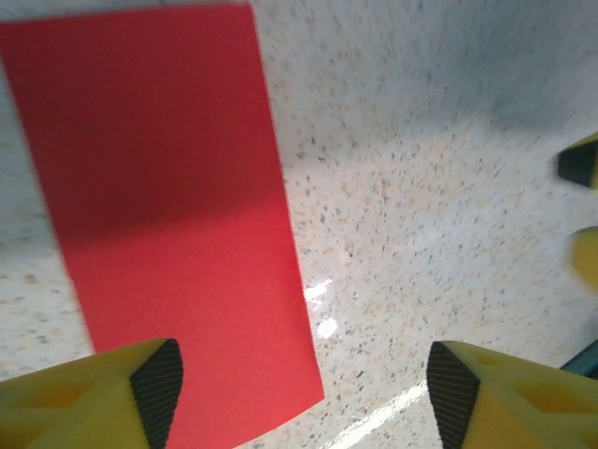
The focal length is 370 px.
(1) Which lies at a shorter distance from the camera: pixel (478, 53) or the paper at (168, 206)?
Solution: The paper at (168, 206).
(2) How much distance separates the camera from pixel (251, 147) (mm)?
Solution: 169 mm.
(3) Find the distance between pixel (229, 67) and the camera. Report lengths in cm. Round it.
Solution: 16 cm.
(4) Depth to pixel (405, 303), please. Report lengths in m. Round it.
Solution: 0.22 m.
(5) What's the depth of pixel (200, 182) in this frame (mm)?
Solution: 161 mm.
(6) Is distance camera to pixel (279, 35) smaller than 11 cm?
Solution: No.
